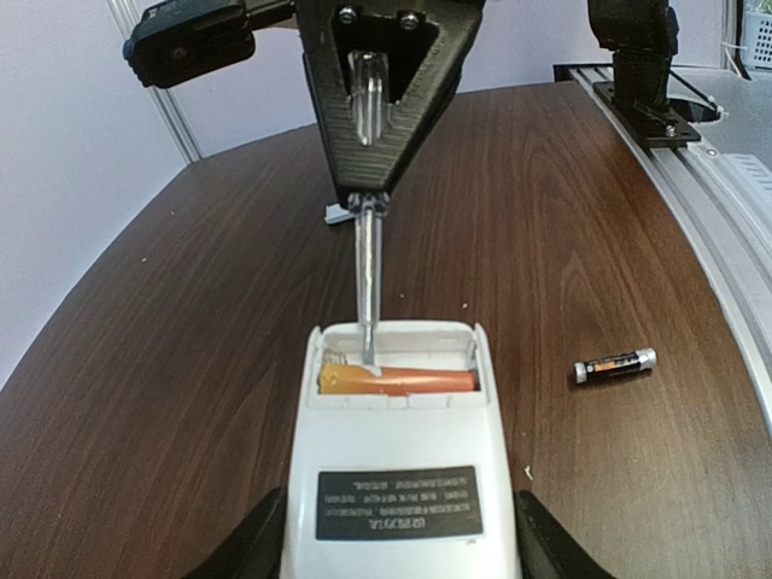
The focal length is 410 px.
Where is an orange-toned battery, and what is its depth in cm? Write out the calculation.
Pixel: (335, 379)
Opposite edges: (320, 379), (473, 384)
Apparent span = √((473 − 320)² + (384 − 379)²) = 153 px
Physical span ≈ 4.3 cm
Depth = focal length × physical span / apparent span = 410 × 4.3 / 153 = 11.5 cm
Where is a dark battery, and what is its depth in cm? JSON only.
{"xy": [639, 361], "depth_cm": 16.8}
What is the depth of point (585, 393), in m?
0.175
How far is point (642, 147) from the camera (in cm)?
31.6
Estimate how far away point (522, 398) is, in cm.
18.3
